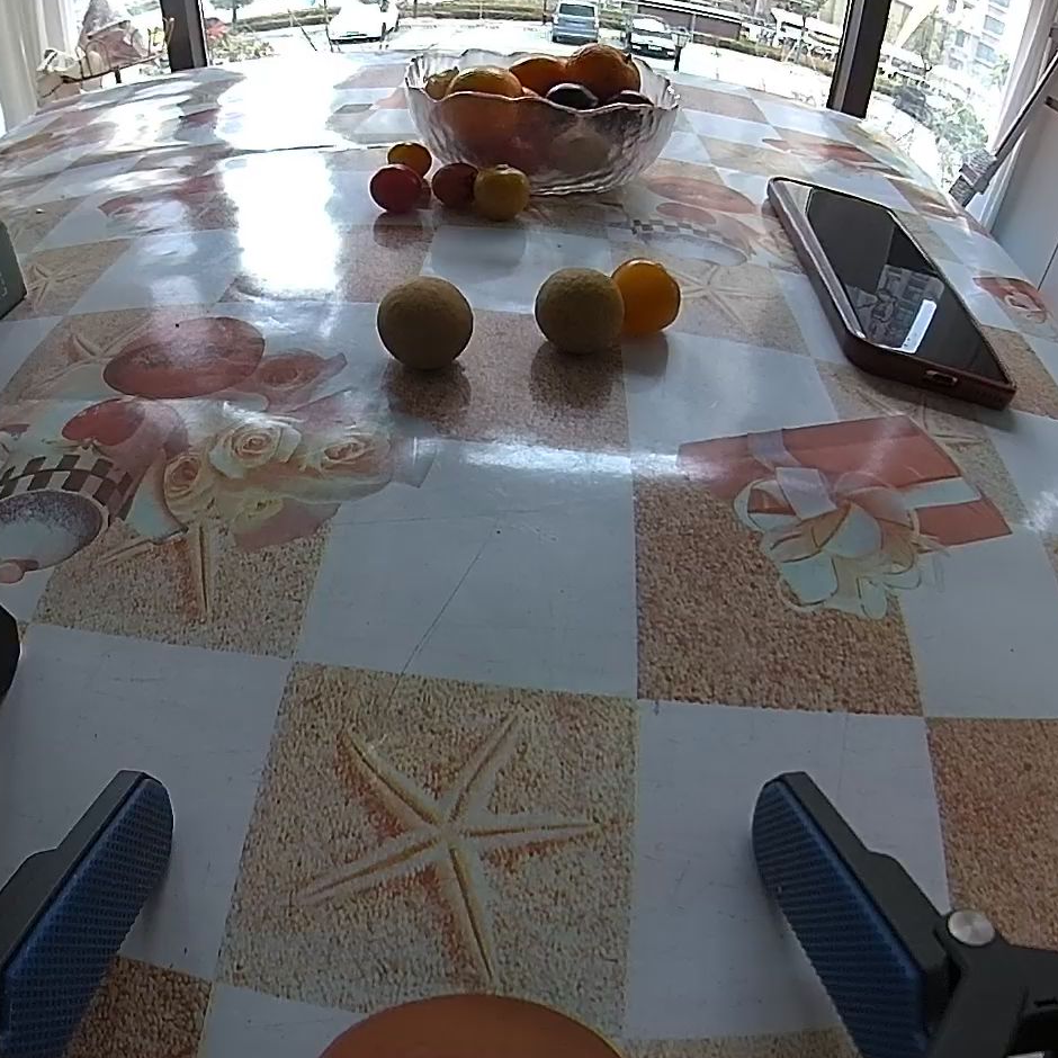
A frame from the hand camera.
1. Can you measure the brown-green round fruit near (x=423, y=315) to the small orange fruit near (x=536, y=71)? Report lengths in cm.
20.9 cm.
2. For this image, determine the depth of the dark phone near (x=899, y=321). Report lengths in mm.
200 mm.
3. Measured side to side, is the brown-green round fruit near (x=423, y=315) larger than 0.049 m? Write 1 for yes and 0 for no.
0
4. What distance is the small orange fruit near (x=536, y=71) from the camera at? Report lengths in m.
0.268 m.
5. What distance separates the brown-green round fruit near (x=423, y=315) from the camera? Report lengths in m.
0.170 m.
